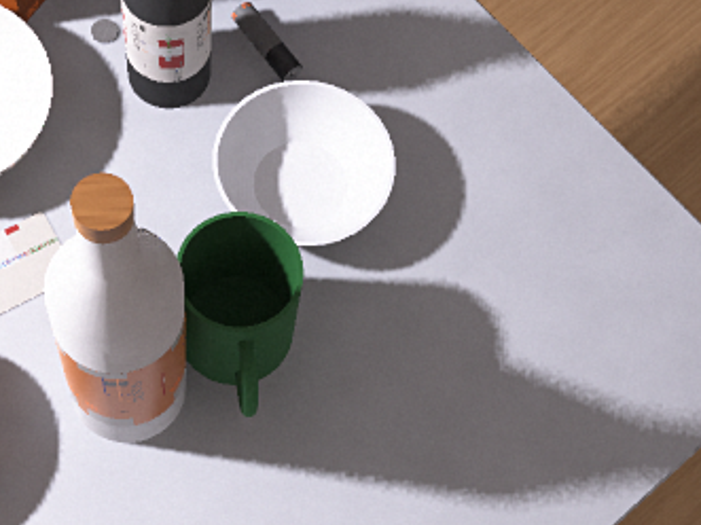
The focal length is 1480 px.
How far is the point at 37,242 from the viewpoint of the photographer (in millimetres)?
1008

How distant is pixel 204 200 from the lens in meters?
1.03

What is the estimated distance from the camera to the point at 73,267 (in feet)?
2.50

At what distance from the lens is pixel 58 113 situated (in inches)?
41.19

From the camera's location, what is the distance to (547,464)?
3.235 feet

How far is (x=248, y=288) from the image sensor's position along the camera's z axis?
1.01 m

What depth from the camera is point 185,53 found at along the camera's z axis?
988 mm

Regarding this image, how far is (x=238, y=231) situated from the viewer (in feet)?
3.07

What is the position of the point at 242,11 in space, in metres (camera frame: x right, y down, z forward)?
(-0.079, -0.183, 1.071)
